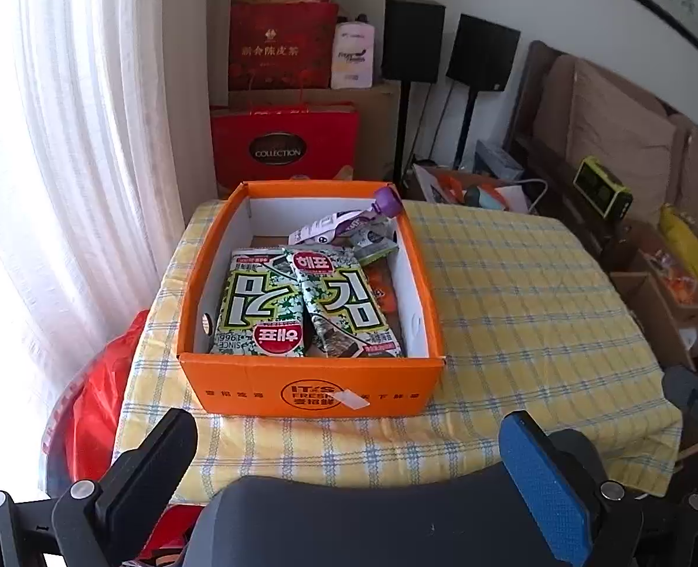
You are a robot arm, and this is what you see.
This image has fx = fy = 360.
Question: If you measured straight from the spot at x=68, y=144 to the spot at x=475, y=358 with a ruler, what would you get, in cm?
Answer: 48 cm

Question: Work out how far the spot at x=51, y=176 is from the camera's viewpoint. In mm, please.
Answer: 285 mm

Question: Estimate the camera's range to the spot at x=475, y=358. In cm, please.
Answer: 32 cm

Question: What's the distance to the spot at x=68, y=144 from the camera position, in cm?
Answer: 28 cm

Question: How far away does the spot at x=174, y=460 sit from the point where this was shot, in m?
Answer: 0.08 m

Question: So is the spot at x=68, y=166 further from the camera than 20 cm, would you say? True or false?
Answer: true

